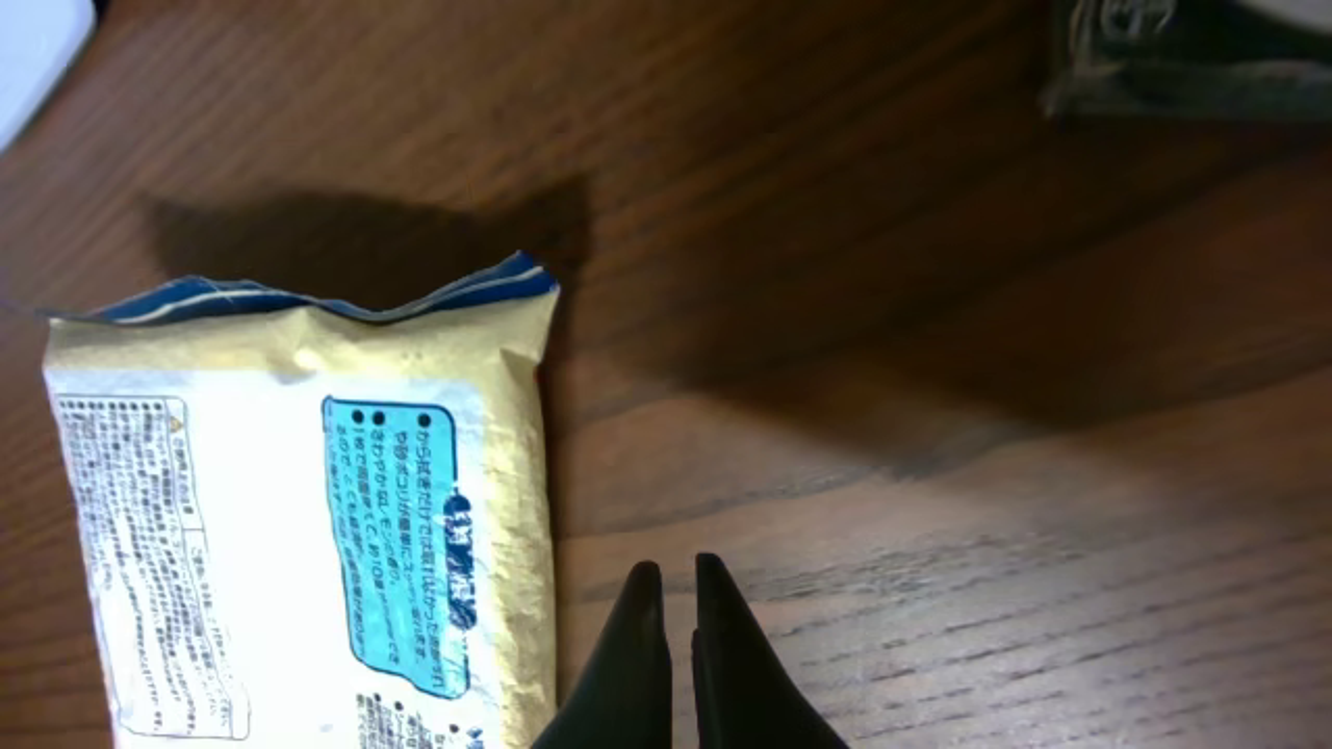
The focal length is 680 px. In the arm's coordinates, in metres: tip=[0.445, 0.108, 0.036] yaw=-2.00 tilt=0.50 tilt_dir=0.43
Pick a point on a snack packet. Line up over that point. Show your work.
Snack packet: at (302, 433)
Going straight down, the gripper lands at: (741, 526)
Error right in the image ≈ -0.079 m
Error up in the image ≈ 0.018 m
Image right, in the arm's axes = (cos(yaw), sin(yaw)) = (cos(-2.00), sin(-2.00)) = (-0.416, -0.909)
Image up, in the arm's axes = (-sin(yaw), cos(yaw)) = (0.909, -0.416)
Move = error right * image right + error up * image up = -0.079 * (-0.416, -0.909) + 0.018 * (0.909, -0.416) = (0.049, 0.064) m
Target = tip + move = (0.445, 0.108) + (0.049, 0.064) = (0.494, 0.172) m
Distance to move = sqrt(0.049^2 + 0.064^2) = 0.081 m
Already lined up (within 0.02 m)? 0.081 >= 0.02, so no
